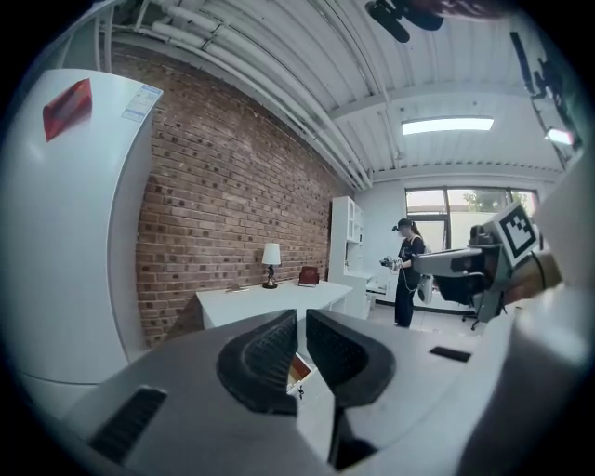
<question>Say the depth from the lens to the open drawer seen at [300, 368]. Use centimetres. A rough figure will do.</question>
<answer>Roughly 56cm.</answer>
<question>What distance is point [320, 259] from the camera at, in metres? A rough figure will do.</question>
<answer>About 1.97m from the camera.</answer>
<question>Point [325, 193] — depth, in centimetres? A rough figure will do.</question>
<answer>Looks like 206cm.</answer>
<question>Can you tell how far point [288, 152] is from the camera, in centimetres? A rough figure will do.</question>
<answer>The depth is 143cm.</answer>
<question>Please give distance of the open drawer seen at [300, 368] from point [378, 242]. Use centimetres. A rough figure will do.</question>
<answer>Somewhere around 272cm.</answer>
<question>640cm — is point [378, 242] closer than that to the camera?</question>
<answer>yes</answer>
